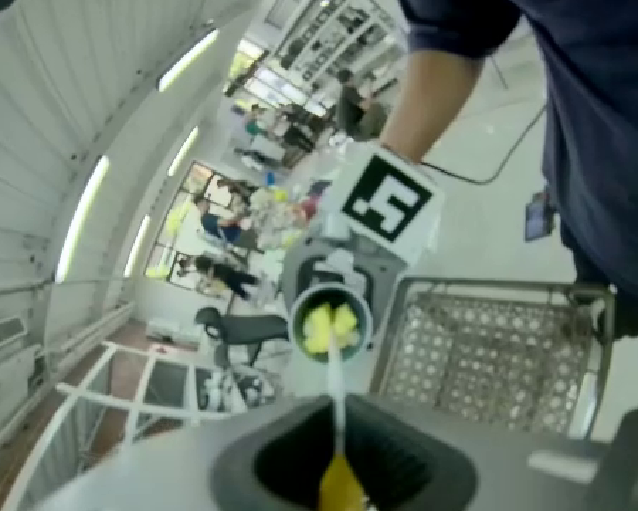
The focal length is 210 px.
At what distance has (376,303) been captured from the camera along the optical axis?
211 millimetres

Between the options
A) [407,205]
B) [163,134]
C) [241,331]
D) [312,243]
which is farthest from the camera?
[163,134]

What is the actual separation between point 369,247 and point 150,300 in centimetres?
618.1

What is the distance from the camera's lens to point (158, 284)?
4.698 metres

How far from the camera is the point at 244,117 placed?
5.924 meters

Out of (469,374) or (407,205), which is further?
(469,374)

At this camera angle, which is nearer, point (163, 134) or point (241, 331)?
point (241, 331)

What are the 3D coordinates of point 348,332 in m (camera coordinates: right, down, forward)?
(0.028, 0.075, 0.197)

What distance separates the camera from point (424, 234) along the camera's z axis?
14.5 cm

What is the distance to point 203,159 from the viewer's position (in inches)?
211.16

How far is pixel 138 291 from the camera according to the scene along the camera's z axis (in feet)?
14.561

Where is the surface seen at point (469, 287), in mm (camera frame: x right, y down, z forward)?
(429, 80, 516)

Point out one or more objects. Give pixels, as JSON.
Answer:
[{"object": "handle", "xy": [338, 400]}]

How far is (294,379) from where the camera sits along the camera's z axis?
2.022 metres

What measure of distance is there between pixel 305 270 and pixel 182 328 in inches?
198.99

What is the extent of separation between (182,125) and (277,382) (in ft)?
16.339

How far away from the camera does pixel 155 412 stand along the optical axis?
0.987m

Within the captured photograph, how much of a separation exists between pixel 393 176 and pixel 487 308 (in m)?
0.525
